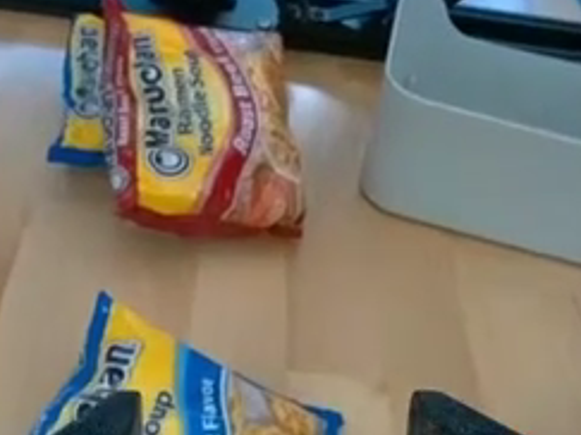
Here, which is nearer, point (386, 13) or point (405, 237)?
point (405, 237)

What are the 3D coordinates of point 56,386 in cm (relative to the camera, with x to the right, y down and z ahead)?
(-10.5, 7.5, 33.1)

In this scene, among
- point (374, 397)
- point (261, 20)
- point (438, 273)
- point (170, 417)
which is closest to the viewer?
point (170, 417)

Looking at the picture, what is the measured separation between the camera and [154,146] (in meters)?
0.387

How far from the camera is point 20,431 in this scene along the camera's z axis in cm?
31.1

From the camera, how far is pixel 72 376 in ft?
1.013

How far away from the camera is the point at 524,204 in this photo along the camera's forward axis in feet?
1.462

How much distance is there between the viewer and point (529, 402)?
15.08 inches

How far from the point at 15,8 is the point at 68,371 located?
33.8cm

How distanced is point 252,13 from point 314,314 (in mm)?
266

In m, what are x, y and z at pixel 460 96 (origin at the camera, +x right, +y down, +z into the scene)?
(0.111, -0.079, 0.544)

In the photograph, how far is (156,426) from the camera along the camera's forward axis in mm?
286

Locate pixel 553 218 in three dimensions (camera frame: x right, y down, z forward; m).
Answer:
(0.143, 0.002, 0.449)

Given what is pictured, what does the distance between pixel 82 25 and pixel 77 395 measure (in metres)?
0.284

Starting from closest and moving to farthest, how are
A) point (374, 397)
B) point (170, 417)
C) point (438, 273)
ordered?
point (170, 417)
point (374, 397)
point (438, 273)

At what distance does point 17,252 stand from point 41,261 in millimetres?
14

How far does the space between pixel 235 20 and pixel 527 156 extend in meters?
0.239

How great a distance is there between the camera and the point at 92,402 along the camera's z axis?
288 mm

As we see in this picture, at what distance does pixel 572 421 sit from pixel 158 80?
26.5cm

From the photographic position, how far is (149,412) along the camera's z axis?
0.949ft

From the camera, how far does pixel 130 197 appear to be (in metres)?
0.372

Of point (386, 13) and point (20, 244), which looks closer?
point (20, 244)

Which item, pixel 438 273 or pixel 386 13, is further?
pixel 386 13
